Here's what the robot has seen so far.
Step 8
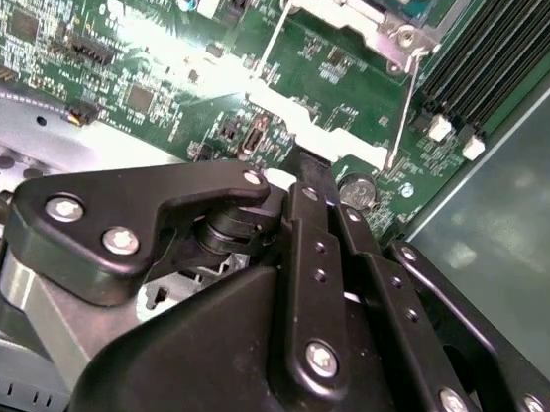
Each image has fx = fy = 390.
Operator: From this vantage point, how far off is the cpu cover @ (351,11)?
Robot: 16.1 centimeters
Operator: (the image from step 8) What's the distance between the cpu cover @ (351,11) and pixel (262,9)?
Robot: 3.8 centimeters
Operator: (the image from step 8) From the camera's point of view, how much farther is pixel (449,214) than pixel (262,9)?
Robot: 3.8 centimeters
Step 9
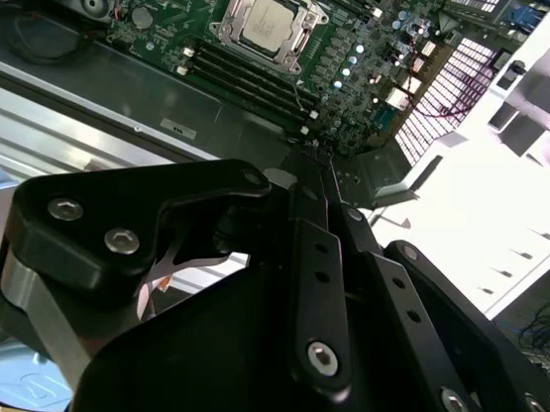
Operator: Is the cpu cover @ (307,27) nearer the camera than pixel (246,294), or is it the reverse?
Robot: pixel (246,294)
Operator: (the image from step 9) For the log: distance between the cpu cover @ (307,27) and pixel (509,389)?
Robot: 36.6 centimeters
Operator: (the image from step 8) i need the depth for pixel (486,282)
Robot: 20.0 centimeters
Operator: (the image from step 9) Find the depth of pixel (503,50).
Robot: 26.8 centimeters
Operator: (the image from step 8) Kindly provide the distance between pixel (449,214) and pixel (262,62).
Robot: 12.3 centimeters
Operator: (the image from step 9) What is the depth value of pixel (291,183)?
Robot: 12.8 centimeters
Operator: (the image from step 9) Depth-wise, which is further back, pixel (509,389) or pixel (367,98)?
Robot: pixel (367,98)
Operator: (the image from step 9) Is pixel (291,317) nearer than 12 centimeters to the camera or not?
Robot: yes
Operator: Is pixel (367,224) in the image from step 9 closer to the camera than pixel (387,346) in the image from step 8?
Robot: no
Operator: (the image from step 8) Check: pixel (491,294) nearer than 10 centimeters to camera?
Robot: no
